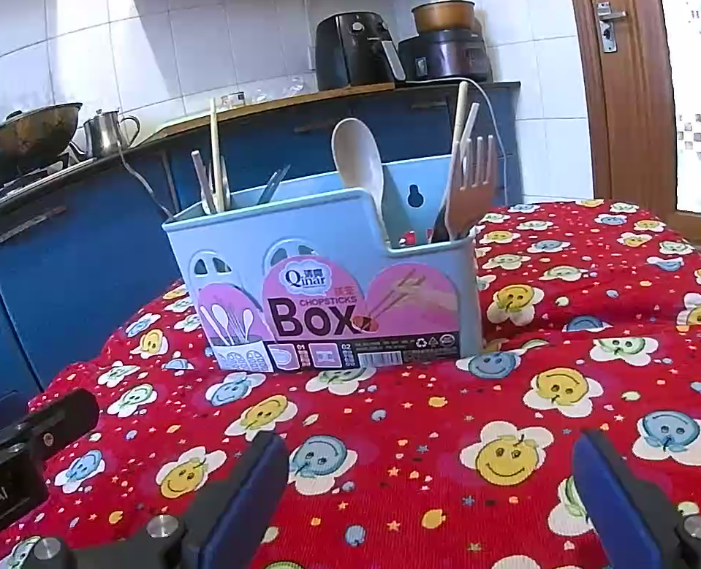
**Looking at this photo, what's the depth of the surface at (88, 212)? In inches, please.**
About 27.1 in from the camera.

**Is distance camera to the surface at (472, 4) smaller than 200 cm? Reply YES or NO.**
YES

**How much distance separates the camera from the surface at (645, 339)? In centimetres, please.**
20.8 cm.

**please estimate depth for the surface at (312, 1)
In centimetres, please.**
Maybe 143.3 cm.

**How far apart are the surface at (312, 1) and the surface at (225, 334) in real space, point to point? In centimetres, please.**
~157.8 cm

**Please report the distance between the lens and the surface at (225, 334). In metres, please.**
The depth is 0.288 m.

